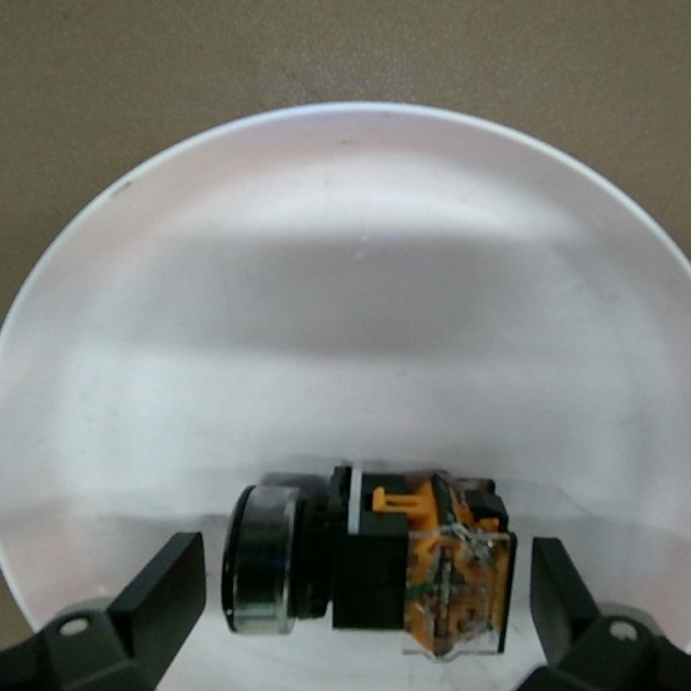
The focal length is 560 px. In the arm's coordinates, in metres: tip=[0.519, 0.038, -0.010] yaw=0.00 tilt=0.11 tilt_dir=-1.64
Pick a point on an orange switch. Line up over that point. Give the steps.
Orange switch: at (377, 559)
Where the gripper would land: (372, 550)
Error right in the picture ≈ 0.004 m
Error up in the picture ≈ 0.019 m
Picture right, in the arm's axes = (cos(yaw), sin(yaw)) = (cos(0.00), sin(0.00)) = (1.000, 0.000)
Picture up, in the arm's axes = (-sin(yaw), cos(yaw)) = (0.000, 1.000)
Move = error right · picture right + error up · picture up = 0.004 · (1.000, 0.000) + 0.019 · (0.000, 1.000) = (0.004, 0.019) m
New position = tip + move = (0.519, 0.038) + (0.004, 0.019) = (0.523, 0.057) m
Length of the move = √(0.004² + 0.019²) = 0.019 m
Lined up before the move (within 0.02 m)? 0.019 < 0.02, so yes
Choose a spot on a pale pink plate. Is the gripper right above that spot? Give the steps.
Pale pink plate: at (363, 288)
Where the gripper would land: (372, 550)
Error right in the picture ≈ 0.000 m
Error up in the picture ≈ 0.078 m
Picture right, in the arm's axes = (cos(yaw), sin(yaw)) = (cos(0.00), sin(0.00)) = (1.000, 0.000)
Picture up, in the arm's axes = (-sin(yaw), cos(yaw)) = (0.000, 1.000)
Move = error right · picture right + error up · picture up = 0.000 · (1.000, 0.000) + 0.078 · (0.000, 1.000) = (0.000, 0.078) m
New position = tip + move = (0.519, 0.038) + (0.000, 0.078) = (0.519, 0.116) m
Length of the move = √(0.000² + 0.078²) = 0.078 m
Lined up (within 0.02 m)? 0.078 ≥ 0.02, so no
